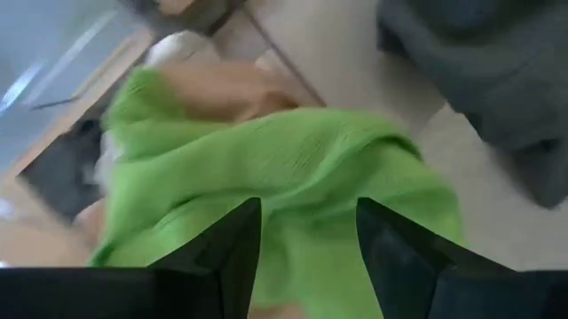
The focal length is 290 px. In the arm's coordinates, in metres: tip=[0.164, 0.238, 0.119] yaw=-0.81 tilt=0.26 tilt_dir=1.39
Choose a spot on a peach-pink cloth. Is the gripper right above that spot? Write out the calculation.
Peach-pink cloth: pixel (222, 89)
Where the gripper would land: (323, 164)
Gap right in the picture ≈ -0.056 m
Gap up in the picture ≈ 0.054 m
Picture right, in the arm's axes = (cos(yaw), sin(yaw)) = (cos(-0.81), sin(-0.81)) = (0.689, -0.724)
Picture up, in the arm's axes = (-sin(yaw), cos(yaw)) = (0.724, 0.689)
Move = gap right × picture right + gap up × picture up = -0.056 × (0.689, -0.724) + 0.054 × (0.724, 0.689) = (0.001, 0.078) m
Goal = tip + move = (0.164, 0.238) + (0.001, 0.078) = (0.165, 0.316) m
Distance to move = √(0.001² + 0.078²) = 0.078 m
Lined up (within 0.02 m)? 0.078 ≥ 0.02, so no
